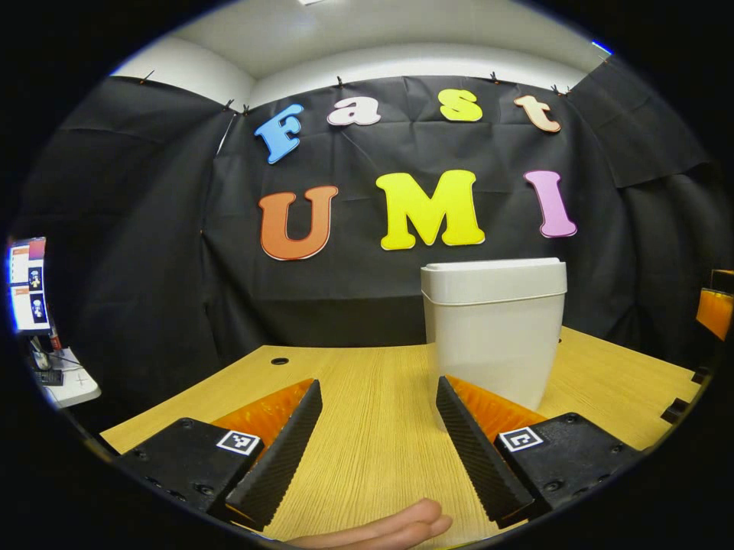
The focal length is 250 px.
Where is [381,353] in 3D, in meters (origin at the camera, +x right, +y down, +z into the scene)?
(0.038, 0.247, 0.647)

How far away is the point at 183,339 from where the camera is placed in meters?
0.645

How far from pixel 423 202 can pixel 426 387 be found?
2.034 ft

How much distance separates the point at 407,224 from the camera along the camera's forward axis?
75.1cm

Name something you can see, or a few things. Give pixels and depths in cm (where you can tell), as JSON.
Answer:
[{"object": "monitor", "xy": [27, 284]}, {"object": "small white table", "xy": [69, 382]}, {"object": "wooden desk", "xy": [370, 412], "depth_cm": 35.5}, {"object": "white desktop garbage bin", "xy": [493, 328], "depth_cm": 24.0}]

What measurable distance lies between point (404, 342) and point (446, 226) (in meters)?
0.438

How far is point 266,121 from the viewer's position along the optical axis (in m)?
0.813

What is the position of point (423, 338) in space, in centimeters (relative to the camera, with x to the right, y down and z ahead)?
(17.3, 22.4, 71.8)

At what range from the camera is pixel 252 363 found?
0.583 m

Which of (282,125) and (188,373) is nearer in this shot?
(188,373)

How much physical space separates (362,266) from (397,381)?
413mm

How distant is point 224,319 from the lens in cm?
78.6

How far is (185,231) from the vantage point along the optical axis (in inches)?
26.92

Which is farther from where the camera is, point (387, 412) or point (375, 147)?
point (375, 147)

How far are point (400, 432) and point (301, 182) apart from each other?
0.872 m

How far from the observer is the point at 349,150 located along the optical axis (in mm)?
799

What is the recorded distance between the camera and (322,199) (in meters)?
0.791

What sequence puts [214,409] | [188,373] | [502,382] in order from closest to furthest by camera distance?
[502,382], [214,409], [188,373]
